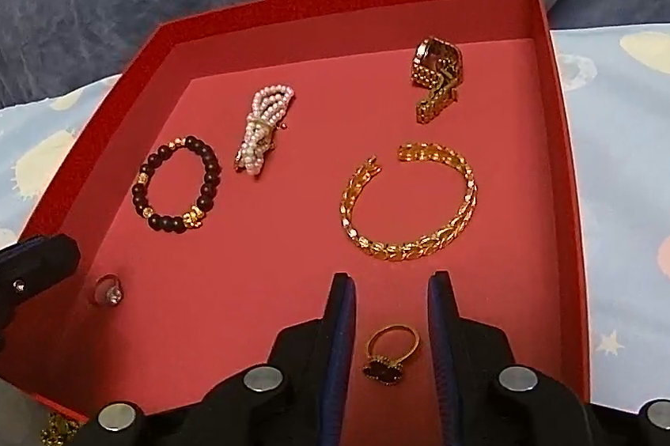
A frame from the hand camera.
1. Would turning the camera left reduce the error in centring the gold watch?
No.
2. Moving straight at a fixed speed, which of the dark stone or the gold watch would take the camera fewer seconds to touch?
The dark stone.
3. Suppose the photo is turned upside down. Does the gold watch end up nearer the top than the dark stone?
No.
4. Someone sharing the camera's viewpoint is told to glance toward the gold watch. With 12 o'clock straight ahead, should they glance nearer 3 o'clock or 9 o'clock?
3 o'clock.
